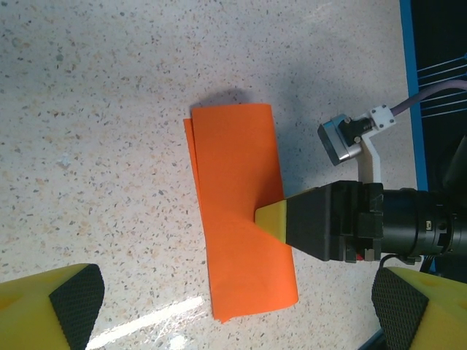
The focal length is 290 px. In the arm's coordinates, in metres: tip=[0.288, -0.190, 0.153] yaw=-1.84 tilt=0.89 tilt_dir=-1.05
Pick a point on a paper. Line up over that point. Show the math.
Paper: at (238, 175)
Going straight down, the gripper lands at: (105, 239)
Gap right in the picture: about 0.110 m
Gap up in the picture: about 0.053 m
Picture right, in the arm's axes = (cos(yaw), sin(yaw)) = (cos(-1.84), sin(-1.84)) = (-0.266, -0.964)
Picture up, in the arm's axes = (-sin(yaw), cos(yaw)) = (0.964, -0.266)
Move = gap right * picture right + gap up * picture up = 0.110 * (-0.266, -0.964) + 0.053 * (0.964, -0.266) = (0.022, -0.120) m
New position = tip + move = (0.288, -0.190) + (0.022, -0.120) = (0.310, -0.310) m
Length of the move = sqrt(0.022^2 + (-0.120)^2) = 0.122 m
Lined up before the move (within 0.02 m)? 0.122 >= 0.02, so no
